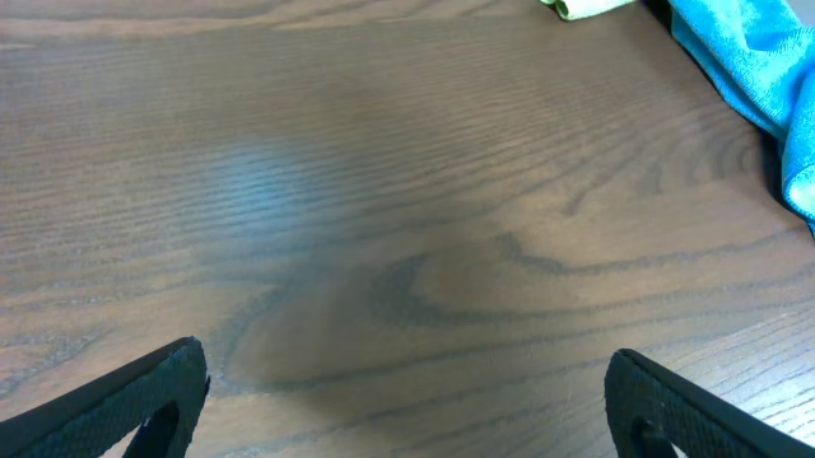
Distance from the claw tips to the blue cloth at (x=745, y=38) is estimated at 41 centimeters.
